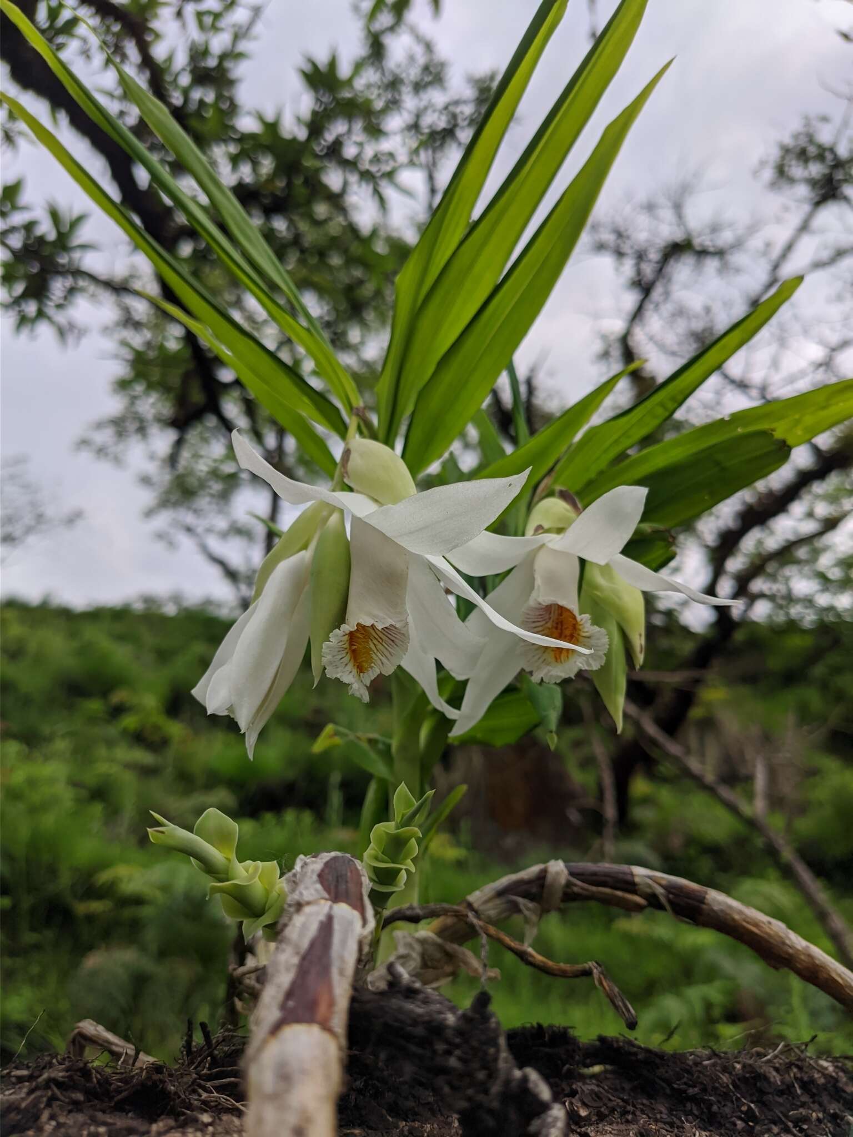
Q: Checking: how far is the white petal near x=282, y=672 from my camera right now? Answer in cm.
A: Somewhere near 24.0 cm.
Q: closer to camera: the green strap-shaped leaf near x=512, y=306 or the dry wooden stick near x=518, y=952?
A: The dry wooden stick, it seems.
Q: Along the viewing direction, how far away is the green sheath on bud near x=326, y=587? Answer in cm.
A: The depth is 23.2 cm.
